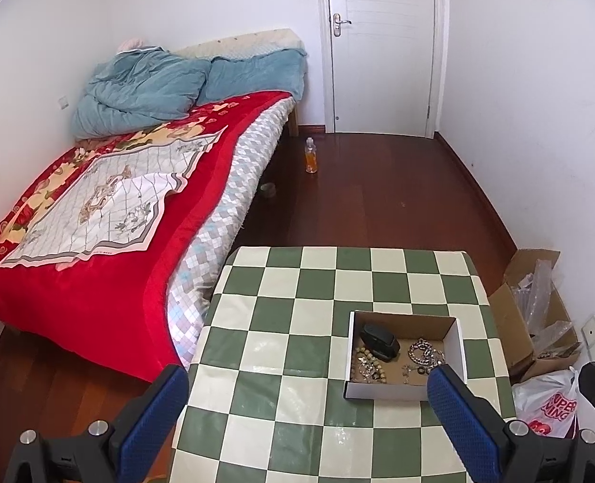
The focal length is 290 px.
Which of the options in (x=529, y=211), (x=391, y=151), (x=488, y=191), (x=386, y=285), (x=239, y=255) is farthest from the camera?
(x=391, y=151)

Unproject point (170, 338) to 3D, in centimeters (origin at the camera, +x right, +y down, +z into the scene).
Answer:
(-26.9, 19.5, 54.4)

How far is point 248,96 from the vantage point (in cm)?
173.4

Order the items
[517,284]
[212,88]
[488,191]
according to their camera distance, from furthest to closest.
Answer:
[212,88]
[488,191]
[517,284]

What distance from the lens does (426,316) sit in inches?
16.51

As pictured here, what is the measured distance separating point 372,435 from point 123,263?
61.8 cm

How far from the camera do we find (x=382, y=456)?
0.32 metres

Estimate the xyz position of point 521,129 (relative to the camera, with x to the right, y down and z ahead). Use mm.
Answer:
(1036, -580, 1003)

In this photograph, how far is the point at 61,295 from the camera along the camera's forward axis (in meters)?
0.56

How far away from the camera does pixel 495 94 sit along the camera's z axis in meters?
1.17

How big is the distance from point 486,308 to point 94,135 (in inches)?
89.09

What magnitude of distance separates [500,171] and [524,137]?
297mm

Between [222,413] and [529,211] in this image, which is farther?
[529,211]

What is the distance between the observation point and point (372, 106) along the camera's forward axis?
7.168 ft

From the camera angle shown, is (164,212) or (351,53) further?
(351,53)

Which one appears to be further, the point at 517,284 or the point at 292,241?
the point at 292,241

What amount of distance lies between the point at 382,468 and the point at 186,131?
157.2 cm

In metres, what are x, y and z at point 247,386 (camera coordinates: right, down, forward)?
(-0.084, 0.234, 0.426)

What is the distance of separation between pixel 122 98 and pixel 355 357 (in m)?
2.07

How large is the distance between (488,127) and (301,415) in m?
1.74

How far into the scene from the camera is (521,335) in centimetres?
68.3

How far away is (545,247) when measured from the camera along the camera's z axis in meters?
0.88

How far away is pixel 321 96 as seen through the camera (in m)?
2.18
